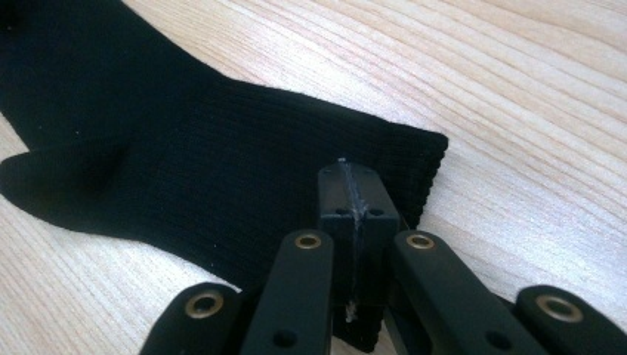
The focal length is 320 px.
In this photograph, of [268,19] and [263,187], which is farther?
[268,19]

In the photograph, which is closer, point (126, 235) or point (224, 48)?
point (126, 235)

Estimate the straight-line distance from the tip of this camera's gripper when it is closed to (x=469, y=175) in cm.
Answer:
4.7

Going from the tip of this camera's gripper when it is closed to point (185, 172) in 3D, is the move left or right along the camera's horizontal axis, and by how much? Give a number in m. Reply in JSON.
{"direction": "left", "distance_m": 0.053}

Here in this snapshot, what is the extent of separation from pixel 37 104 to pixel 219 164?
0.351 ft

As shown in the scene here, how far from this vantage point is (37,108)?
14.7 centimetres

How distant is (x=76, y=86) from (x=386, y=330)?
0.17 m

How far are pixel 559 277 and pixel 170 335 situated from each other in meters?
0.11

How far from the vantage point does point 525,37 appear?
0.431 feet

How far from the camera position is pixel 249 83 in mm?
129

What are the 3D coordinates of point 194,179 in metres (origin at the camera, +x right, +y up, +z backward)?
(-0.040, -0.001, -0.109)

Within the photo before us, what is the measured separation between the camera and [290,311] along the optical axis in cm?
5.2

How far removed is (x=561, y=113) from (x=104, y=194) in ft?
0.56

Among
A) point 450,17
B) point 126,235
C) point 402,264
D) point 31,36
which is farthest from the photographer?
point 31,36

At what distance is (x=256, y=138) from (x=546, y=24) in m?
0.13

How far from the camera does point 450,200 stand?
11.1 cm

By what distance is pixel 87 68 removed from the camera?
154 mm

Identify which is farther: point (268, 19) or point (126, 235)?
point (268, 19)

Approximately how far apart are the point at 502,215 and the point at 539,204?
13 millimetres

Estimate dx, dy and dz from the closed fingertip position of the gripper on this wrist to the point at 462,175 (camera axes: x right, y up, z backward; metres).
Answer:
(0.044, 0.007, -0.001)

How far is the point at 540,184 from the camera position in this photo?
10.9 centimetres

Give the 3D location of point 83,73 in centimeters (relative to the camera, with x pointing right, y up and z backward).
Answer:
(-11.0, 5.0, -15.3)

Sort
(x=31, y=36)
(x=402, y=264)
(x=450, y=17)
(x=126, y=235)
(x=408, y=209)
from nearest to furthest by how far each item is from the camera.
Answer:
1. (x=402, y=264)
2. (x=408, y=209)
3. (x=126, y=235)
4. (x=450, y=17)
5. (x=31, y=36)

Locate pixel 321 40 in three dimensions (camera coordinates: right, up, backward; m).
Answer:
(0.004, 0.062, -0.145)

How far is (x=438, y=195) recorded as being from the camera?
0.350 ft

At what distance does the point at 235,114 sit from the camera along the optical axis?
12.0 cm

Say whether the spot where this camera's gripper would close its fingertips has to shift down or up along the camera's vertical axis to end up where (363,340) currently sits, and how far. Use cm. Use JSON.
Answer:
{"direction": "down", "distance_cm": 3.5}
